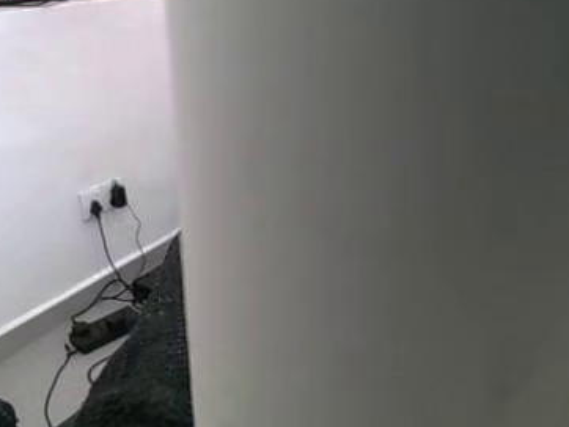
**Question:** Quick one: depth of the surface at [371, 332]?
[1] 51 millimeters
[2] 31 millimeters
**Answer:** 1

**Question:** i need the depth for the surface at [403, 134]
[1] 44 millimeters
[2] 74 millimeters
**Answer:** 1

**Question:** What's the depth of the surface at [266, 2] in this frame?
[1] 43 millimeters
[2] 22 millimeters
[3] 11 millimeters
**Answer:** 1

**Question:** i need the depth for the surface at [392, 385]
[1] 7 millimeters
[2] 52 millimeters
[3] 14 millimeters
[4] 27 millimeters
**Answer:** 2

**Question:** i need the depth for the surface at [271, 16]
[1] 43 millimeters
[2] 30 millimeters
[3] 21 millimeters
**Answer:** 1

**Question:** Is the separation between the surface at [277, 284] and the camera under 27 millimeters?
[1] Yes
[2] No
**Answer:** 2

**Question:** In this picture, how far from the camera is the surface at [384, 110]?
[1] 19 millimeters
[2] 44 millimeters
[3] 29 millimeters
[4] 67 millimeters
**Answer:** 2

